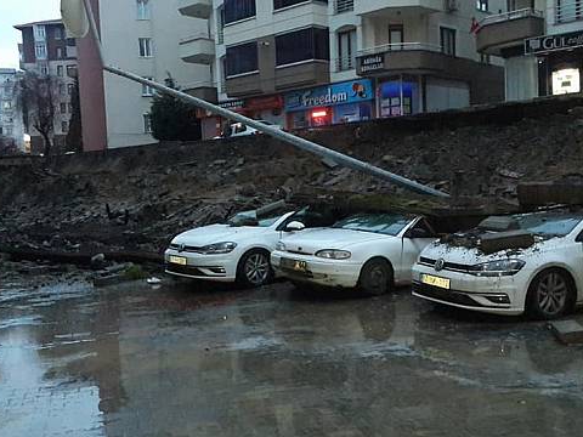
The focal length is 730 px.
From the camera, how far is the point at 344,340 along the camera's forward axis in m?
7.94

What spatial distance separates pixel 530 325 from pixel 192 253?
18.3 feet

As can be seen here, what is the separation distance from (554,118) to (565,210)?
26.7 ft

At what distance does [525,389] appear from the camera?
232 inches

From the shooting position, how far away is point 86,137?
173 ft

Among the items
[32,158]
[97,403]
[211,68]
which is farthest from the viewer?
[211,68]

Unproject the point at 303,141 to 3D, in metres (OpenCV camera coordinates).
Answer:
(0.21, -1.42, 13.51)

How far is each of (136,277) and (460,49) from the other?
27.3m

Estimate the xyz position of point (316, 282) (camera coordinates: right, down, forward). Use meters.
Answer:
(0.34, 0.88, 10.12)

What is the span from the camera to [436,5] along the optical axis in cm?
3458

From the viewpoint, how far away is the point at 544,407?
540cm

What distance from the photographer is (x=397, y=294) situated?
1045 centimetres

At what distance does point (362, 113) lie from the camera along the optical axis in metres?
36.4

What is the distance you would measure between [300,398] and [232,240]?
234 inches

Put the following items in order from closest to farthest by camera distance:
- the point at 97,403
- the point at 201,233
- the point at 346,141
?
the point at 97,403
the point at 201,233
the point at 346,141

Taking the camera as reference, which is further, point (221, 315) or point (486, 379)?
point (221, 315)

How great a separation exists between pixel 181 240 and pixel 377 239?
3.47 meters

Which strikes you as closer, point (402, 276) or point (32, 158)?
point (402, 276)

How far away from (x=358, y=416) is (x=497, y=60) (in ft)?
122

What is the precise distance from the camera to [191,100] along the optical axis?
44.8ft

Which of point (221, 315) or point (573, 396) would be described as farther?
point (221, 315)

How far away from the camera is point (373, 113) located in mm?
35768

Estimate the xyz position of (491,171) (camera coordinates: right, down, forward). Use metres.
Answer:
(4.51, -1.05, 16.46)
